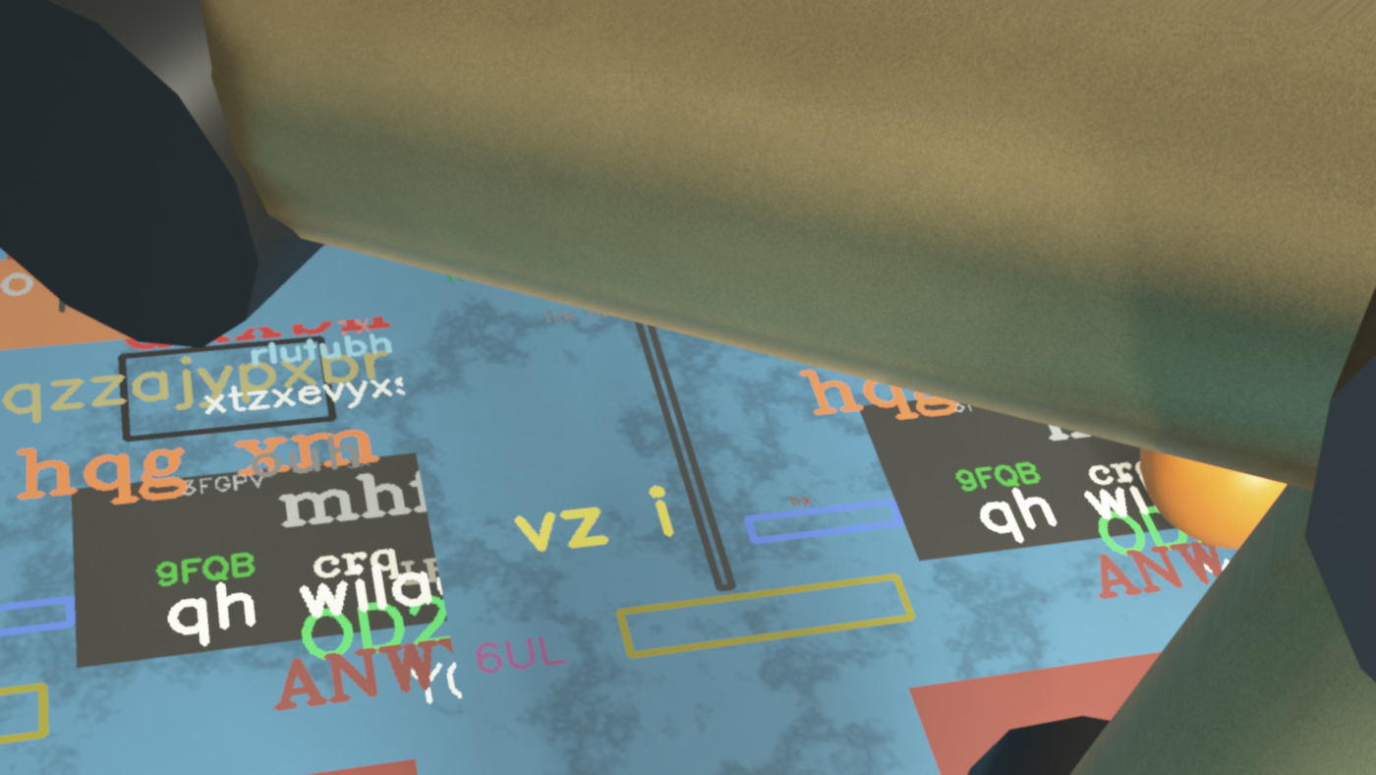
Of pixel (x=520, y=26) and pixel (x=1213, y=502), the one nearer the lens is pixel (x=520, y=26).
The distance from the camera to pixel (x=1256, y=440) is 267 millimetres.
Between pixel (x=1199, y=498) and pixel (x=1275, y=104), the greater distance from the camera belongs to pixel (x=1199, y=498).
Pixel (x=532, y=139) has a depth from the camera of 345 millimetres.
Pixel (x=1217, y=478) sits 684 millimetres from the camera.
